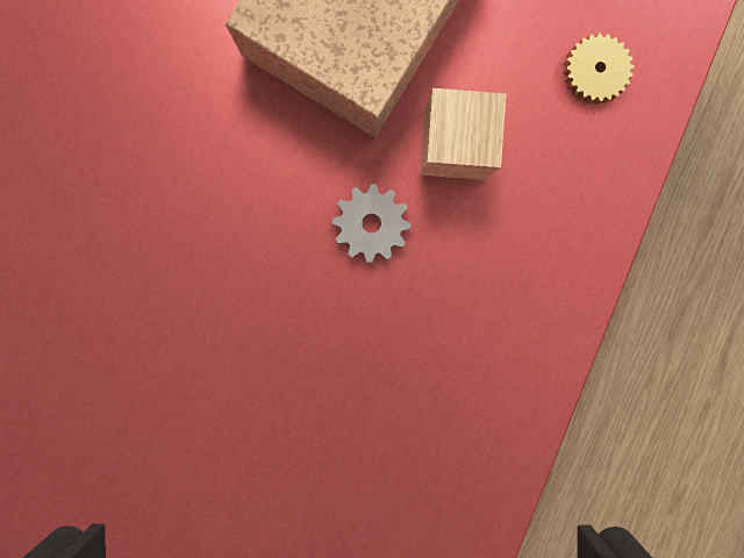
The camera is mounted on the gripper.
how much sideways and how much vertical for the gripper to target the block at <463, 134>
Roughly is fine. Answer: right: 2 inches and up: 5 inches
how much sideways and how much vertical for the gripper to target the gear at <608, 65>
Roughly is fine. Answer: right: 7 inches and up: 7 inches
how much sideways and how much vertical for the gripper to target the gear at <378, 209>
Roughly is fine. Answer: right: 0 inches and up: 3 inches
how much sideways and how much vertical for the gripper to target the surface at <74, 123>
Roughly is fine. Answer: left: 8 inches and up: 5 inches
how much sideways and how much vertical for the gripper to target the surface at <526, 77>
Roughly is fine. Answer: right: 5 inches and up: 7 inches
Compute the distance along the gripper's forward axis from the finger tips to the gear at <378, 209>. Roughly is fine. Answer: around 13 inches
